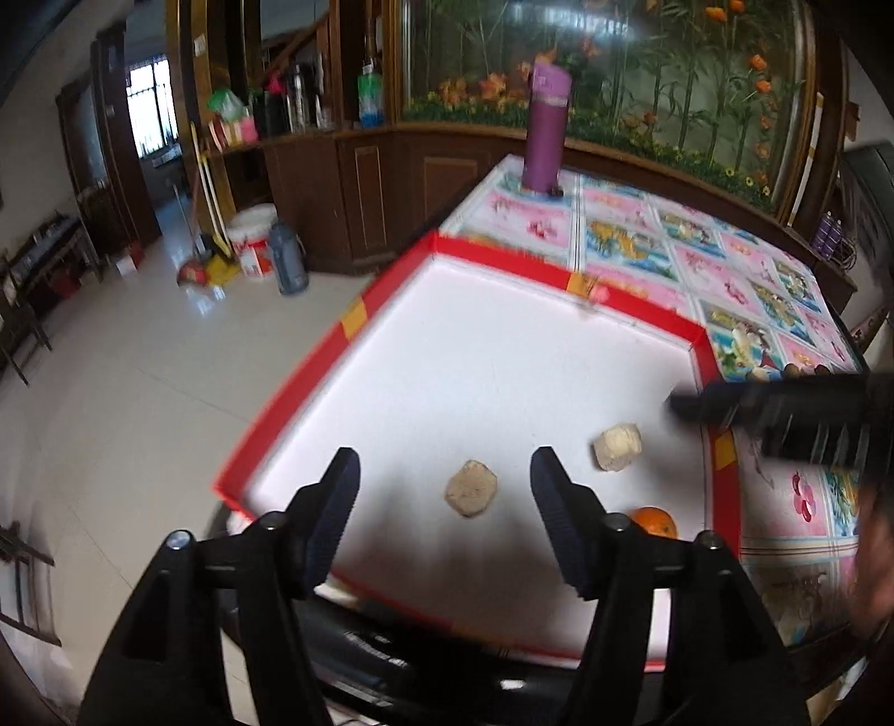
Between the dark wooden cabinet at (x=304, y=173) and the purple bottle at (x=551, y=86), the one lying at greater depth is the dark wooden cabinet.
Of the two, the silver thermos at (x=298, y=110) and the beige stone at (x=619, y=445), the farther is the silver thermos.
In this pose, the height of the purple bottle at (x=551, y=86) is 7 inches.
